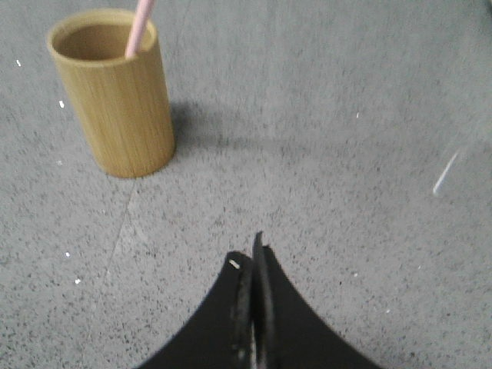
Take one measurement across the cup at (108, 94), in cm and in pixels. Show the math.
True size: about 7.9 cm
Edges: (73, 109), (163, 73)
Size in the image = sqrt((163 - 73)^2 + (109 - 73)^2) = 97 px
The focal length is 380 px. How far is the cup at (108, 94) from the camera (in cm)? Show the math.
Depth = focal length * true size / size in the image = 380 * 7.9 / 97 = 30.9 cm
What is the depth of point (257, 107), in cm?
43.6
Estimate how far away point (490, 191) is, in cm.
36.4
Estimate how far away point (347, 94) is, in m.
0.453
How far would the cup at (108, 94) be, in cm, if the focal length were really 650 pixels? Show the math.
Depth = focal length * true size / size in the image = 650 * 7.9 / 97 = 52.9 cm
